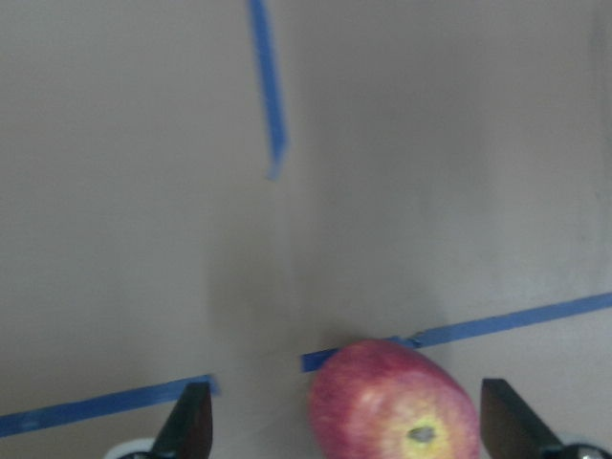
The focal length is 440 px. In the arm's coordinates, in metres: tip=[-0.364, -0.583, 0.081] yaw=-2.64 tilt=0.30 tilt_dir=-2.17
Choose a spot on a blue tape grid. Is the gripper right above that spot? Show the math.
Blue tape grid: at (472, 329)
Spot straight below the gripper: (292, 341)
Offset right in the image ≈ 0.113 m
Offset up in the image ≈ -0.002 m
Image right, in the arm's axes = (cos(yaw), sin(yaw)) = (cos(-2.64), sin(-2.64)) = (-0.877, -0.481)
Image up, in the arm's axes = (-sin(yaw), cos(yaw)) = (0.481, -0.877)
Move = offset right · image right + offset up · image up = 0.113 · (-0.877, -0.481) + (-0.002) · (0.481, -0.877) = (-0.100, -0.053) m
Goal = tip + move = (-0.364, -0.583) + (-0.100, -0.053) = (-0.464, -0.636) m
Length of the move = √((-0.100)² + (-0.053)²) = 0.113 m
Lined up (within 0.02 m)? 0.113 ≥ 0.02, so no
